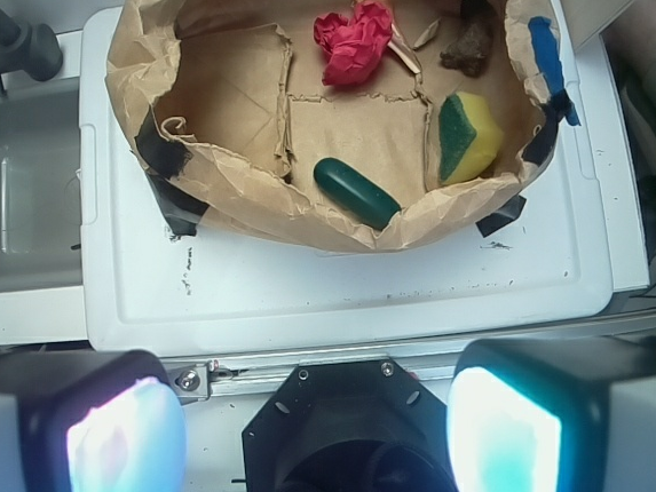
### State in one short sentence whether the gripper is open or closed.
The gripper is open.

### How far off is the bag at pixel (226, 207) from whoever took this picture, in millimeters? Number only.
183

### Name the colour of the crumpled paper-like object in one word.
Red

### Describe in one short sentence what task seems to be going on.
The gripper seems to be about to pick up or sort small items from an open brown paper bag.

